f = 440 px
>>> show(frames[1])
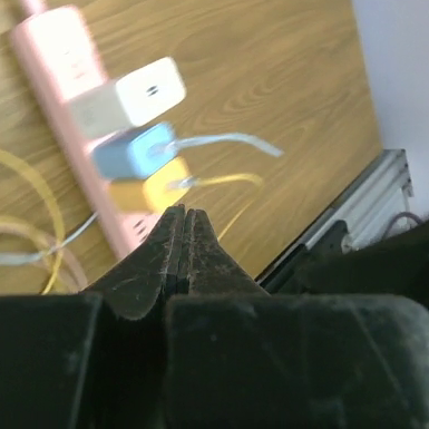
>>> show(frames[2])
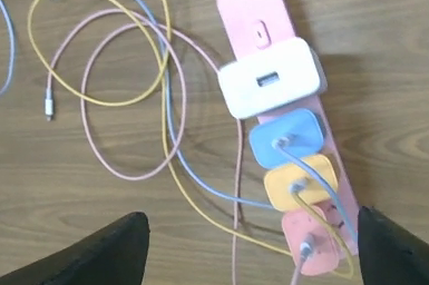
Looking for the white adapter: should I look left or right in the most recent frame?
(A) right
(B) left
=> (A)
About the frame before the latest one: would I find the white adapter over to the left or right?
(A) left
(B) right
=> (A)
